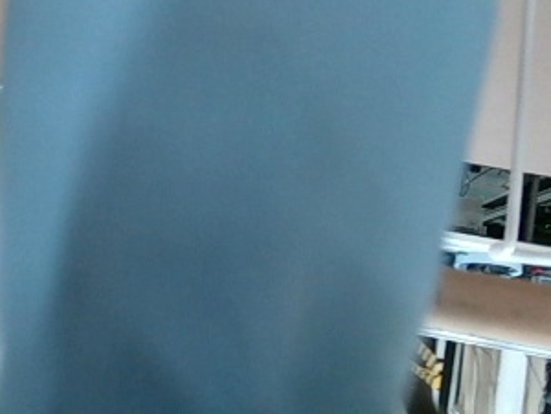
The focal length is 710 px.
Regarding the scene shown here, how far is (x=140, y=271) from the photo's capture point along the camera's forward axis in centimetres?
8.8

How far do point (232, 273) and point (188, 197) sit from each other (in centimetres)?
1.1

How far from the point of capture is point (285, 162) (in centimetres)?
8.7

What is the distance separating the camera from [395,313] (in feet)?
0.317

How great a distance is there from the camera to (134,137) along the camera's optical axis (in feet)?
0.276

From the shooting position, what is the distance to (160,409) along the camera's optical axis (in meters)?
0.092

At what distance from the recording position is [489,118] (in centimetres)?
64.9

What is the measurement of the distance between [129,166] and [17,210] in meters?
0.016

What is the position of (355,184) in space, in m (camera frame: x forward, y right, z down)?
(0.089, 0.010, -0.003)

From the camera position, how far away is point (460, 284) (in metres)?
0.155

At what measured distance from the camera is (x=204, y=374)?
0.091m

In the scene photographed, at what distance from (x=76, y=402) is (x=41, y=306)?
0.044 feet

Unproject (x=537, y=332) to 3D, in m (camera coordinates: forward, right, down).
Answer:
(0.154, 0.055, 0.026)
